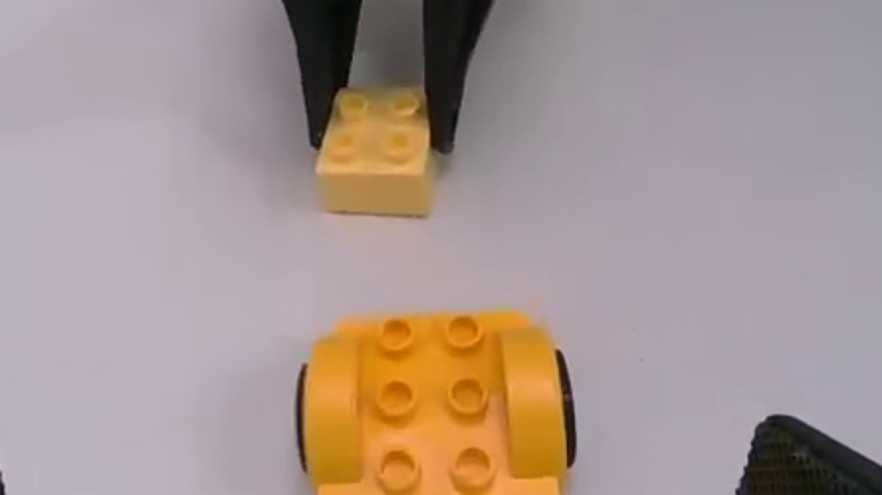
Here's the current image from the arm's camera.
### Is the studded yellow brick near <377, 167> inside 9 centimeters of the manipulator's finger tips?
no

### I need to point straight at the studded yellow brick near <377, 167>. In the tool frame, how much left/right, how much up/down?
0.2 centimeters to the right, then 2.2 centimeters down

